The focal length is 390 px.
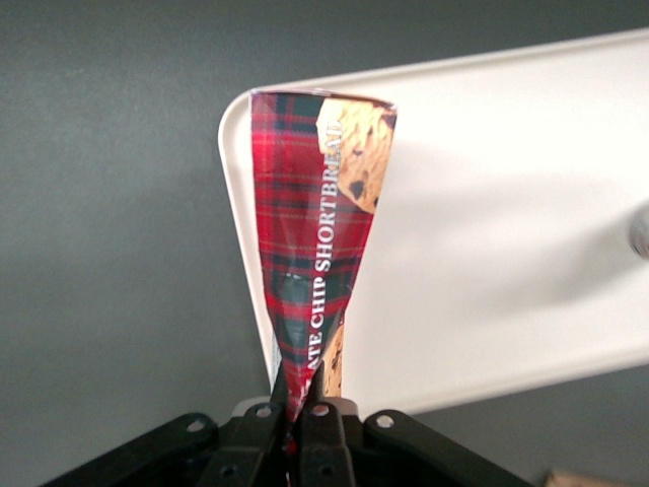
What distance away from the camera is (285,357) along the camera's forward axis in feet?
0.400

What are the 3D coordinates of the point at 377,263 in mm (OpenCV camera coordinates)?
(39, 11, 307)

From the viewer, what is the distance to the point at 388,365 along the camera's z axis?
0.327 metres

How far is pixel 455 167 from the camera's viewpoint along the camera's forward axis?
296mm

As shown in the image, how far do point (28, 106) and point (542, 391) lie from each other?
0.458 meters

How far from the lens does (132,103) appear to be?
0.265 meters

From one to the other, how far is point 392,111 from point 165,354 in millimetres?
274

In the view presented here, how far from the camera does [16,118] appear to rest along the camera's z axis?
0.260 meters

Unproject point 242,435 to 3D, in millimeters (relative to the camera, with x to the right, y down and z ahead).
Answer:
(-22, 49, 103)

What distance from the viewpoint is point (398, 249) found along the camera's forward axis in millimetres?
306

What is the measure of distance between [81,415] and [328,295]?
0.300 meters

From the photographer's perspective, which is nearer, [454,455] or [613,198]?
[454,455]

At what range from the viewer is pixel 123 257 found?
0.287 meters

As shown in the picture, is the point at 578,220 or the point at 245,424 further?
the point at 578,220

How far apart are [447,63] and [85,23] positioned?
0.242m

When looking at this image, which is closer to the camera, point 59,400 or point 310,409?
point 310,409

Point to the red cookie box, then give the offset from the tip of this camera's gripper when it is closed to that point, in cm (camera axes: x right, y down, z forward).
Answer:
[319, 233], offset (1.0, -5.7, -5.2)

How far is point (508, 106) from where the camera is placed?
0.949ft
